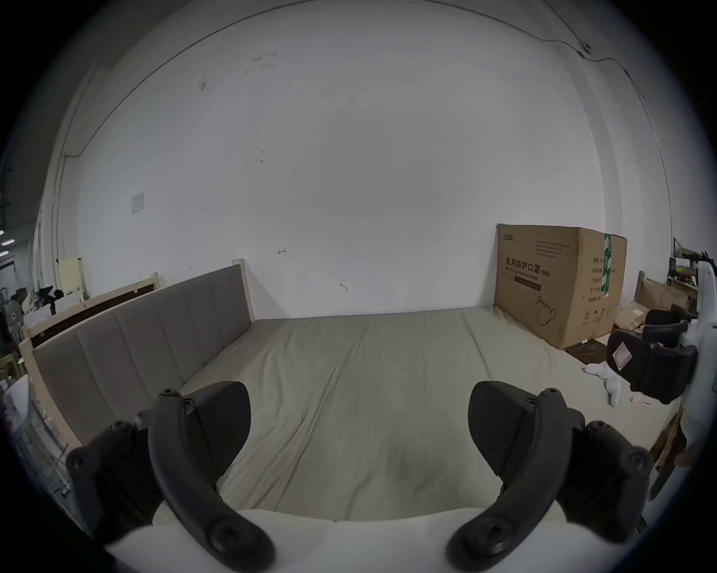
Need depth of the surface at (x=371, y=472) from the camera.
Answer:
around 0.321 m
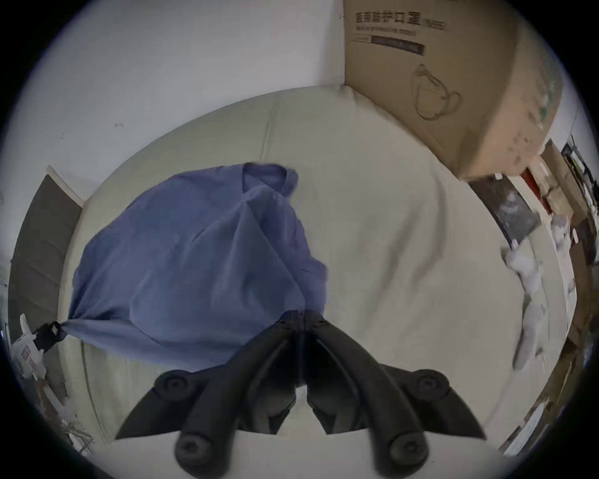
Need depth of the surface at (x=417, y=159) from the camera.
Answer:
around 0.248 m
